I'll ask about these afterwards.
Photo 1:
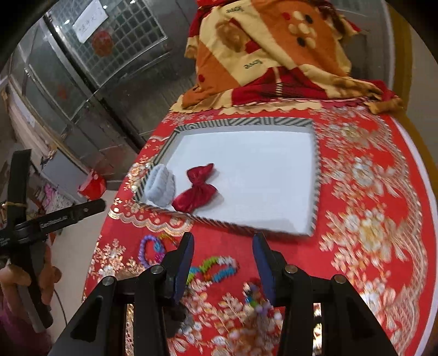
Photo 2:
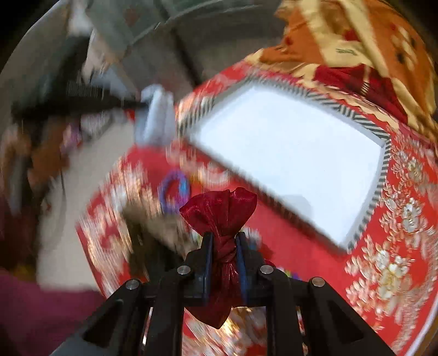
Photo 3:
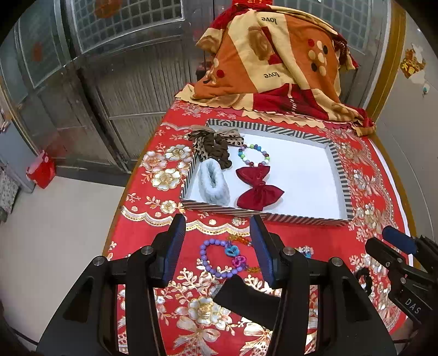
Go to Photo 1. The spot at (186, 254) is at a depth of 0.10 meters.
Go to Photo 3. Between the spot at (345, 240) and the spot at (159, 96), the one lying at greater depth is the spot at (159, 96).
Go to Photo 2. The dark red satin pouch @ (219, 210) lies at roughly 0.13 meters from the camera.
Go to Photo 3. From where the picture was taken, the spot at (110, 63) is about 0.60 meters away.
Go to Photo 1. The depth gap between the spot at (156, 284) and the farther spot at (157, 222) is 0.24 meters.
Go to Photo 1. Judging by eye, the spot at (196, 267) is 0.23 meters from the camera.
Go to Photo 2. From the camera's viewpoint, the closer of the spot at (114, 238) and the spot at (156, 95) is the spot at (156, 95).
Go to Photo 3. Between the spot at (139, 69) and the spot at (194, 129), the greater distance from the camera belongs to the spot at (139, 69).
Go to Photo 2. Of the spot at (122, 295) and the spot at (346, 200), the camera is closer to the spot at (122, 295).
